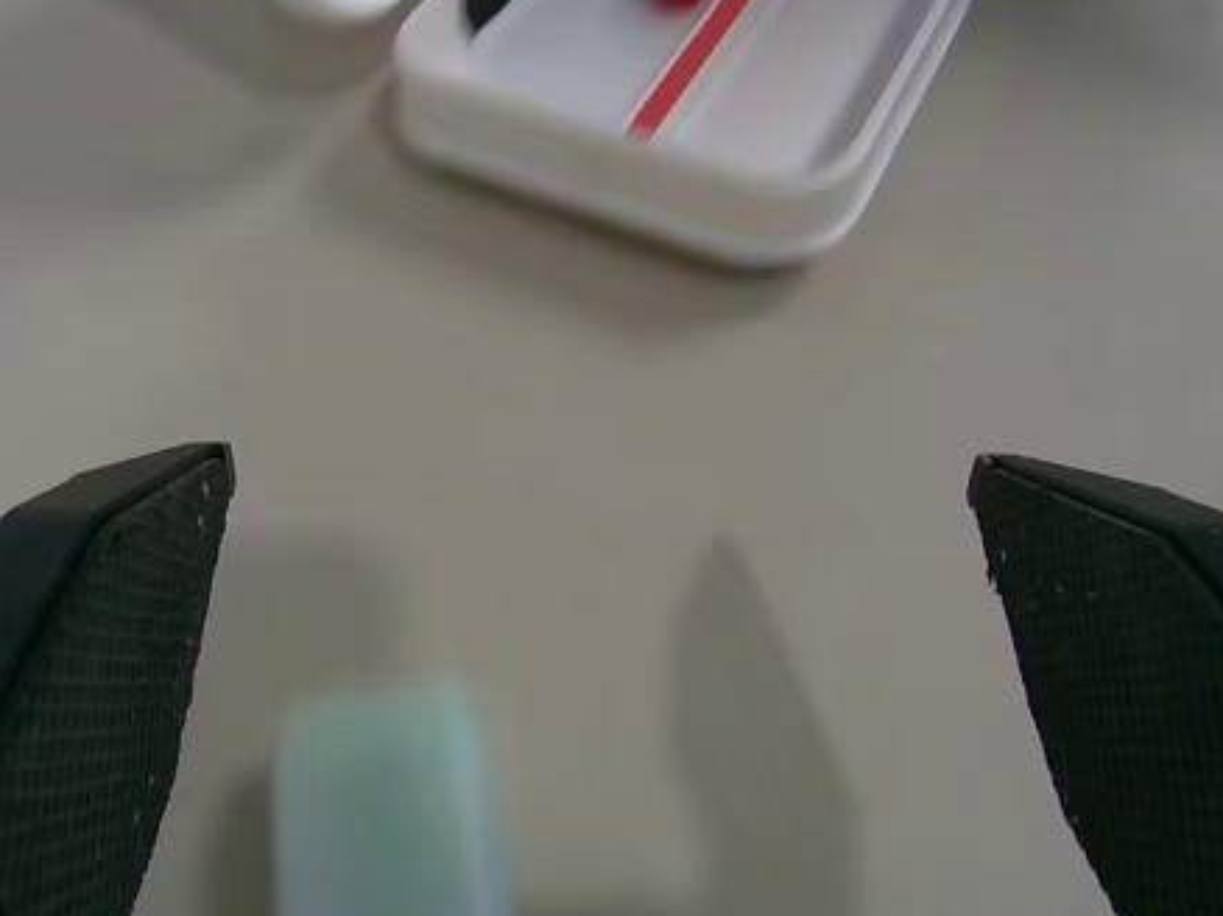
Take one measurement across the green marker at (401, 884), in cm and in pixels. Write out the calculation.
True size ≈ 2.5 cm
Edges: (273, 889), (510, 881)
Size in the image = √((510 - 273)² + (889 - 881)²) = 237 px
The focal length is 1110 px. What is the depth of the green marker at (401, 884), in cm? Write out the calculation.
Distance = focal length · true size / size in the image = 1110 · 2.5 / 237 = 11.7 cm
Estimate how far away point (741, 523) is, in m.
0.153
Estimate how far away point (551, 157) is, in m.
0.192
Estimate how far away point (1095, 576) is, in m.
0.082
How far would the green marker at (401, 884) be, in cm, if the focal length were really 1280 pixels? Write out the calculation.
Distance = focal length · true size / size in the image = 1280 · 2.5 / 237 = 13.5 cm
